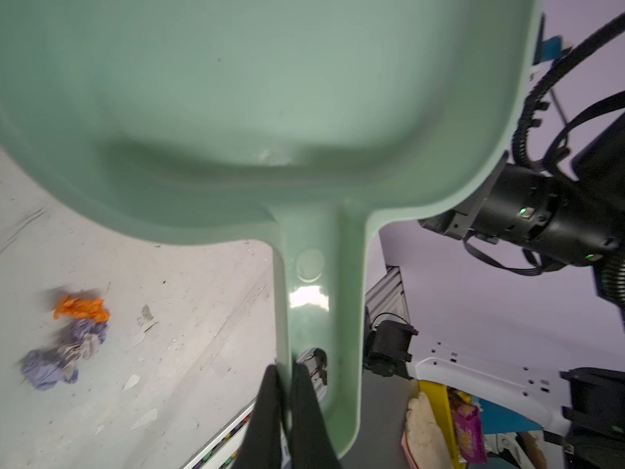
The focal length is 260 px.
quick check: the point at x=276, y=428 or the point at x=332, y=88 closer to cam? Answer in JSON.
=> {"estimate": "point at x=276, y=428"}
What's the depth of the dustpan at x=228, y=102 in this frame? Use mm. Answer in JSON.
=> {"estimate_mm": 76}
What's the camera depth reading for the point at x=134, y=33? Use mm. Answer in JSON.
=> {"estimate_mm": 59}
Of the point at x=49, y=395 and the point at x=193, y=282, which has the smaller depth? Answer in JSON.
=> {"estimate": "point at x=49, y=395"}
How far does the point at x=238, y=294 lie from the point of view of this shot? Use mm. Answer in JSON.
=> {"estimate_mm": 396}
What depth would a depth sensor at the camera report for the point at x=597, y=151? Use mm. Answer in JSON.
=> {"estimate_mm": 200}
How far does the dustpan at x=228, y=102 sit from the point at x=134, y=33? Use mm. Answer in JSON.
=> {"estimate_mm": 26}
Calculate the distance from the point at x=193, y=282 to the point at x=332, y=88. Use mm. Answer in JSON.
=> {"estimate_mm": 325}
